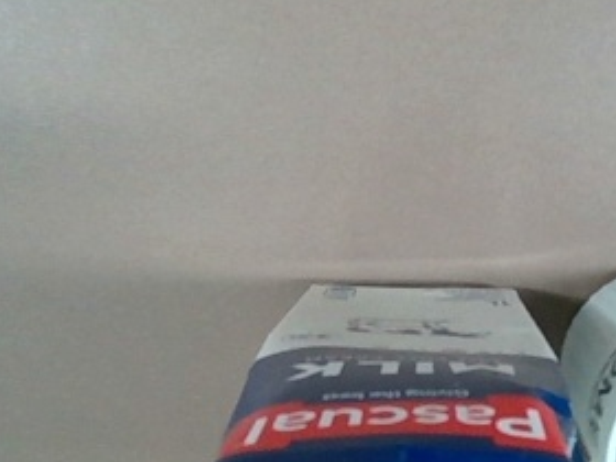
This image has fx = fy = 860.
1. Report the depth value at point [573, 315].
Depth: 31.2 cm.
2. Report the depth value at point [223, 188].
Depth: 32.2 cm.
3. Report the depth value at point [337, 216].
Depth: 31.8 cm.
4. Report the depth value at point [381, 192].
Depth: 31.5 cm.
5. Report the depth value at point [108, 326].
Depth: 33.4 cm.
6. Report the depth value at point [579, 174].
Depth: 30.5 cm.
